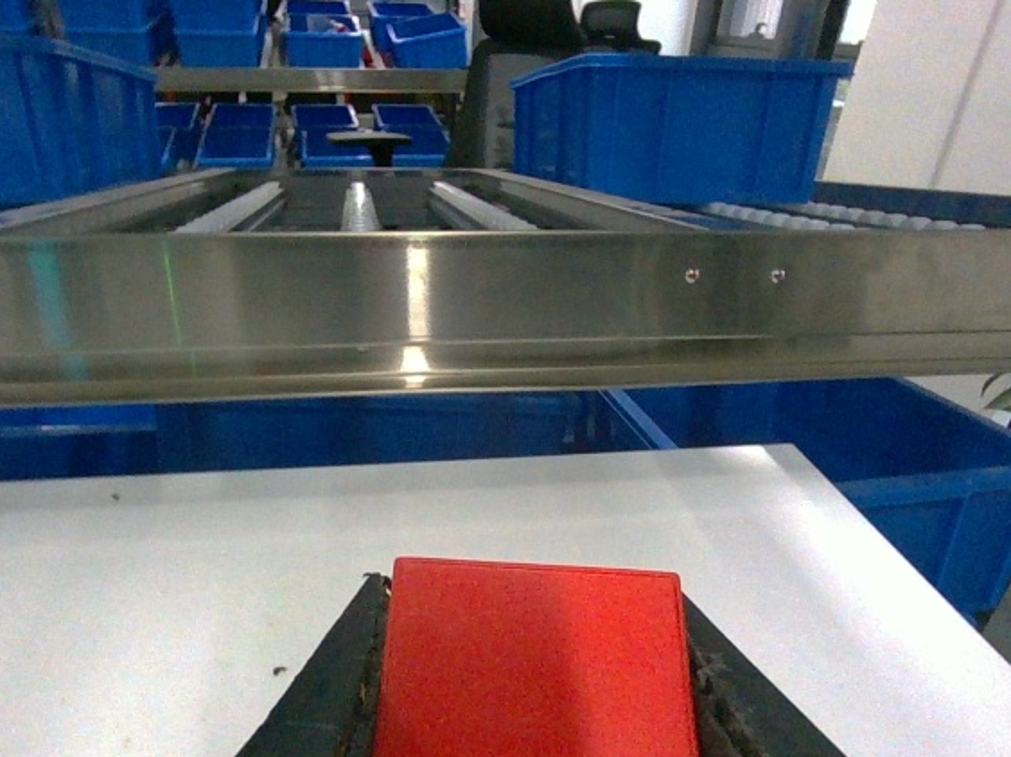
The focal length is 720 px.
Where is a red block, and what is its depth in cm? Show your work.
Location: (537, 720)
Edge pixels: (379, 707), (692, 707)
Size in the image = 692 − 379 = 313 px
Physical size ≈ 3.2 cm
Depth = focal length × physical size / size in the image = 720 × 3.2 / 313 = 7.4 cm
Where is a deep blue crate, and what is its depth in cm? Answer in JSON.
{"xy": [665, 130], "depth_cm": 86.1}
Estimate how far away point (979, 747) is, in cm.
34.1
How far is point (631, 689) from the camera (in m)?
0.080
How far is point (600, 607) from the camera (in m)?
0.082
